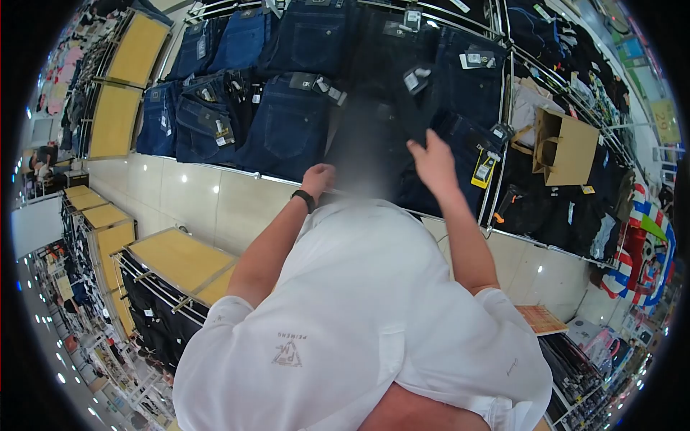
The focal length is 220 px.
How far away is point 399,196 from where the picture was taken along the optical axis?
802mm

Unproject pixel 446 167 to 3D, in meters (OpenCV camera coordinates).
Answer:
(0.173, -0.079, 0.380)

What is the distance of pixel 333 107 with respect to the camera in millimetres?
697

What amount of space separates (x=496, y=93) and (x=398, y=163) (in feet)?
1.490

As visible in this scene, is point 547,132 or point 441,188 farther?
point 547,132

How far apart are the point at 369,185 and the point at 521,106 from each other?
25.89 inches

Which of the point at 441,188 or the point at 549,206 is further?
the point at 549,206

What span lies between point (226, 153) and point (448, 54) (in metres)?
0.813

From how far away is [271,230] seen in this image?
1.436 feet

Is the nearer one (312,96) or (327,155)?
(312,96)

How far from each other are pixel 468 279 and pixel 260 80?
947 millimetres

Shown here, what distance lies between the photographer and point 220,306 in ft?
0.810

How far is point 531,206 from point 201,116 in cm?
125.4

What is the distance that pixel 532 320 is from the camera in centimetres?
113.8

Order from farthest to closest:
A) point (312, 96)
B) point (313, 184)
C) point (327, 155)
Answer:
point (327, 155), point (312, 96), point (313, 184)

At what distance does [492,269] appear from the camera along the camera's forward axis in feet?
1.194

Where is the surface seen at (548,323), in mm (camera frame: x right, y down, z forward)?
(1585, 920, 1073)

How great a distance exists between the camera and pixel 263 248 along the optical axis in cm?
40.7

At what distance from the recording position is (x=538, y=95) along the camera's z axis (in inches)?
20.63

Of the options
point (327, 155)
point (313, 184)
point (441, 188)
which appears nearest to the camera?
point (441, 188)

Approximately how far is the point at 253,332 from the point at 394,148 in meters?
0.682

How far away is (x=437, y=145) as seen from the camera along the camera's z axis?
1.259ft

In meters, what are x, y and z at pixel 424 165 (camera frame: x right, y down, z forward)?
(0.132, -0.081, 0.388)
